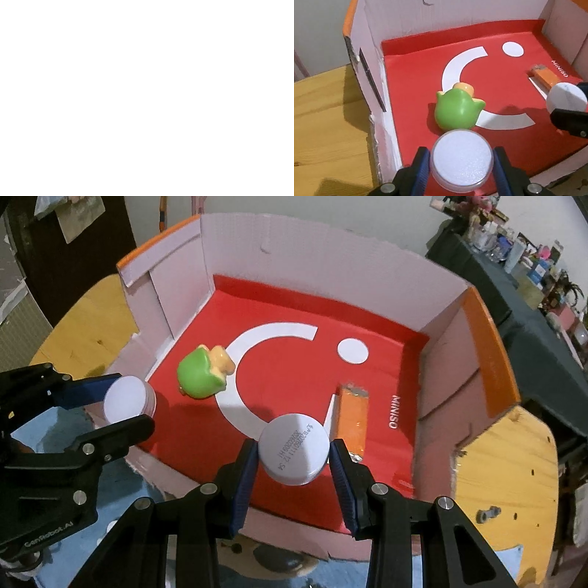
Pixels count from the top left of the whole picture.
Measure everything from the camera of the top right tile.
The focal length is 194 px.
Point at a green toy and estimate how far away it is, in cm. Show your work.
Pixel: (457, 106)
Edges: (434, 108), (485, 104)
Size in the image = √((485 - 434)² + (108 - 104)²) = 51 px
Physical size ≈ 4.6 cm
Distance from the camera = focal length × physical size / size in the image = 194 × 4.6 / 51 = 17.5 cm
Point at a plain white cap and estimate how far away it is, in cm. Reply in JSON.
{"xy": [462, 162], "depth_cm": 11.0}
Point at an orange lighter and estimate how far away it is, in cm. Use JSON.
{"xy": [544, 78], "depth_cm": 22.1}
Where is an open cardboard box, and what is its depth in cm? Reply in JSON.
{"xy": [467, 1], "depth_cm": 22.3}
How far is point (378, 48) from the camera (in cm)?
22.6
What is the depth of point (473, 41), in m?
0.270
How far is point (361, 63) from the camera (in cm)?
13.9
